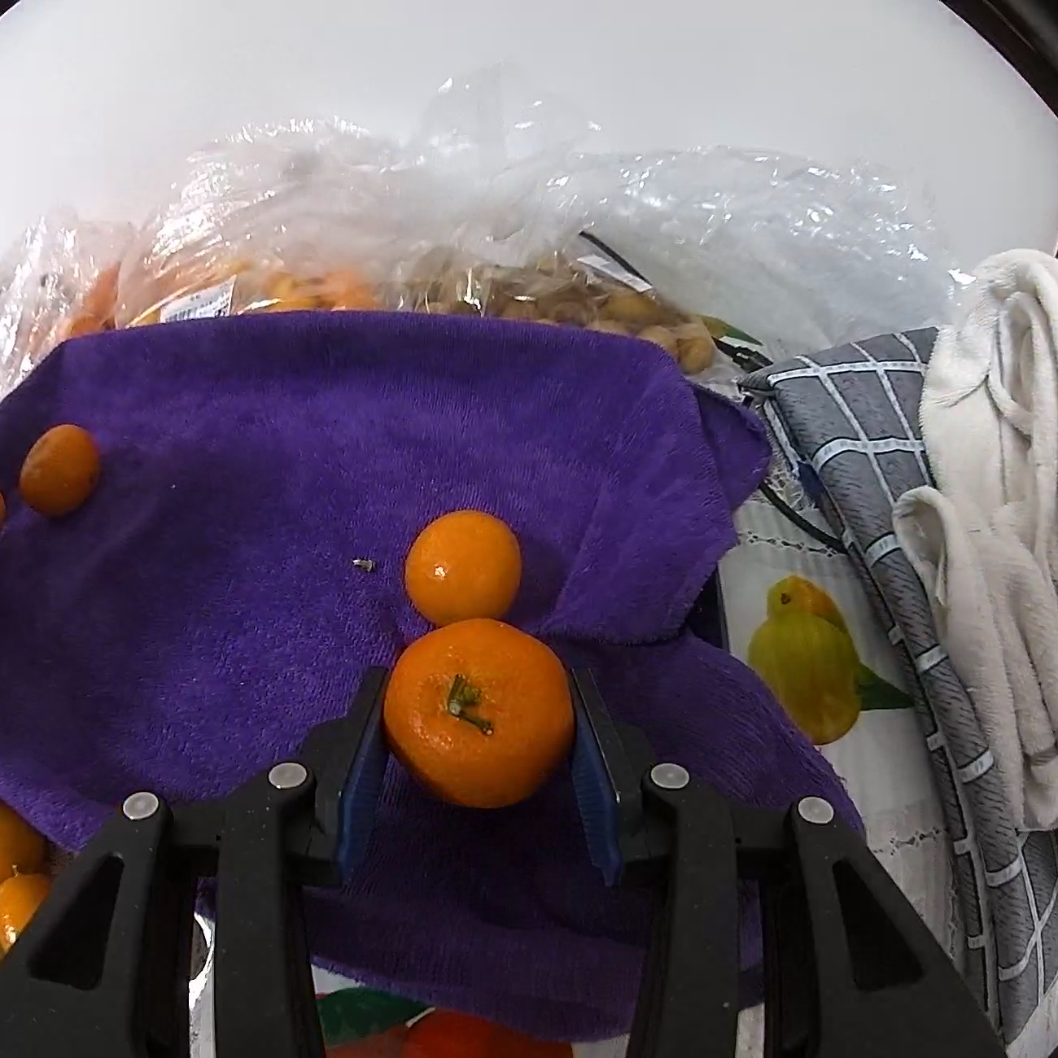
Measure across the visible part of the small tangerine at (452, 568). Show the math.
Real span ≈ 3.1 cm
Opposite edges: (403, 574), (521, 560)
Apparent span = √((521 − 403)² + (574 − 560)²) = 119 px
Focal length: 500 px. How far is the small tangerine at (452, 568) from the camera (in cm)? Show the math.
Distance from the camera = focal length × real span / apparent span = 500 × 3.1 / 119 = 13.0 cm
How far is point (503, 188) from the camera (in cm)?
19.5
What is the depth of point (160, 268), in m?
0.214
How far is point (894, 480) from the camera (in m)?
0.145
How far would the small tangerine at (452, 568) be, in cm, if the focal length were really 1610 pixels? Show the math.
Distance from the camera = focal length × real span / apparent span = 1610 × 3.1 / 119 = 41.9 cm
